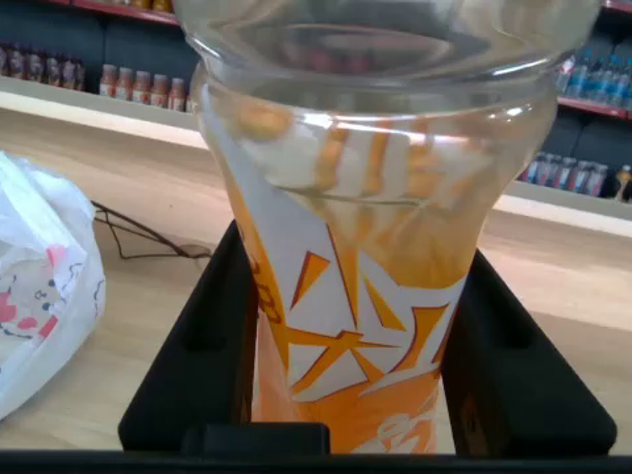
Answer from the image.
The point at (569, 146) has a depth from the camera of 1896 mm.
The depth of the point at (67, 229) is 386 mm.
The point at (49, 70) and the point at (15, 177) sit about 1678 mm from each other.
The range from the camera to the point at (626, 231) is 484 mm.
